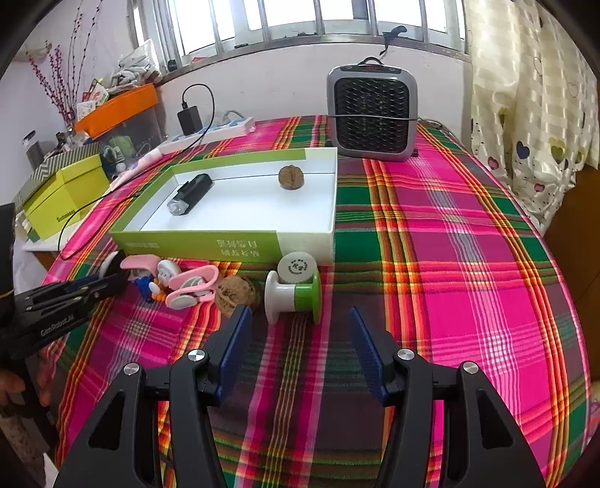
What's the distance to the spot at (374, 172) from the camera position?
Around 25.7 cm.
How far away from the viewer does the grey fan heater at (372, 112) sit?
Around 23.1 cm.
Quick check: how far is the grey fan heater at (372, 112) from the grey round cap at (296, 267)?
Around 21.5 cm.
What depth does the camera see the grey round cap at (296, 267) at?
Around 15.2 cm.
Estimate the distance from the camera to the spot at (293, 377).
Around 12.0 cm.
If I'm looking through this camera, how far away is the spot at (138, 355)?
Around 13.3 cm.
Is the spot at (129, 354) set back farther from the camera than the spot at (163, 171)? Write 1 for yes and 0 for no.
0
What distance separates the spot at (456, 200) from the camera?
Around 21.1 cm.
